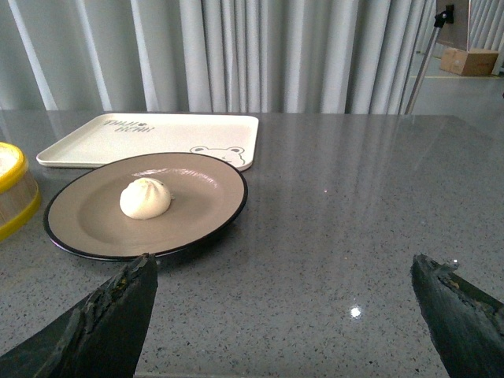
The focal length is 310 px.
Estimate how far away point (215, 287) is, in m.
0.304
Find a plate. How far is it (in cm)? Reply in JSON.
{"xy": [87, 224], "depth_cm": 34.0}
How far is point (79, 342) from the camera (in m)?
0.063
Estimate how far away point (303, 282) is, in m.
0.308
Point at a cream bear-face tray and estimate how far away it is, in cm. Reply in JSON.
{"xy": [114, 137], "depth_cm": 64.7}
